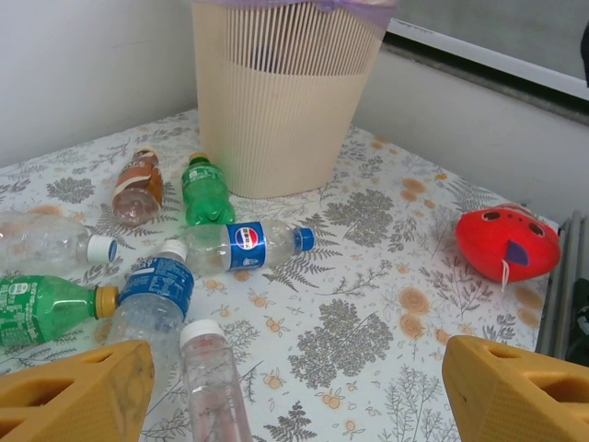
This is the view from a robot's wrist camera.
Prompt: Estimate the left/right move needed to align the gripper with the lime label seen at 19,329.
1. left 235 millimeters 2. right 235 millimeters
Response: 1

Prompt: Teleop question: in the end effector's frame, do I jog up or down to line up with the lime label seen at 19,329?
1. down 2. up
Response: 1

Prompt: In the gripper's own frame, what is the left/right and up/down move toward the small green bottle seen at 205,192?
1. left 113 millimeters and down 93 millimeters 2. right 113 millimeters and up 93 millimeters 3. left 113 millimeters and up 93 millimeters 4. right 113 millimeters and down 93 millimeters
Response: 1

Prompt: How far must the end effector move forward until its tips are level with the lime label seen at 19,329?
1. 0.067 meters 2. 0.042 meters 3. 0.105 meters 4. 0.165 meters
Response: 4

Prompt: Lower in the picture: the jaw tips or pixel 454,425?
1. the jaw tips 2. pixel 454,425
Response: 2

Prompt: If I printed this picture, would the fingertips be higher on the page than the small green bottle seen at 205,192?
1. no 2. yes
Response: 1

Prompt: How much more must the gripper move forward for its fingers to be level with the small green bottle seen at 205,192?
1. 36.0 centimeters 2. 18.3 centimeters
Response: 1

